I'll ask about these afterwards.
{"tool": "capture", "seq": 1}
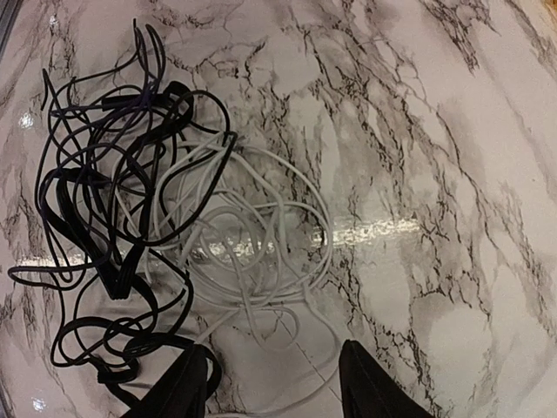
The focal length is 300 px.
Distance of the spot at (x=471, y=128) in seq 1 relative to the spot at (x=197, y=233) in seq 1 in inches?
6.5
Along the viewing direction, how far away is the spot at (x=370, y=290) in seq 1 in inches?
5.5
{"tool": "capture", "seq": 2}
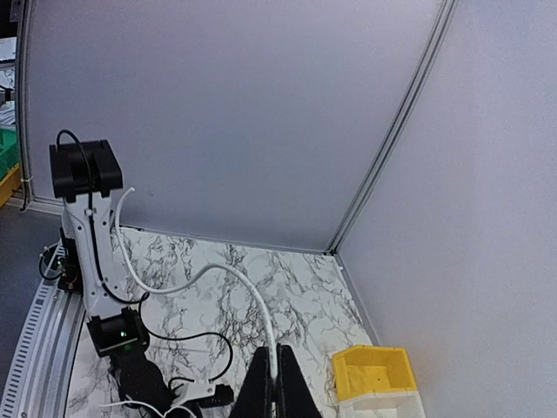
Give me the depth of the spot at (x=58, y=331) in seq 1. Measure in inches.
5.9
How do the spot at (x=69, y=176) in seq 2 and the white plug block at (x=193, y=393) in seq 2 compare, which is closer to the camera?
spot at (x=69, y=176) in seq 2
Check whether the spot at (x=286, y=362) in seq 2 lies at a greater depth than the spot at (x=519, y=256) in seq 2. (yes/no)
No.
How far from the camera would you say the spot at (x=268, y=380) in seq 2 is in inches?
3.0
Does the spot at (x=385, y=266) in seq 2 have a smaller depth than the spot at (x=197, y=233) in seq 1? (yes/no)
No.
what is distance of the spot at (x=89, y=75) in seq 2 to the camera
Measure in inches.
23.5
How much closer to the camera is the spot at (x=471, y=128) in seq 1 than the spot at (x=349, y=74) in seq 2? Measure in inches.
22.7
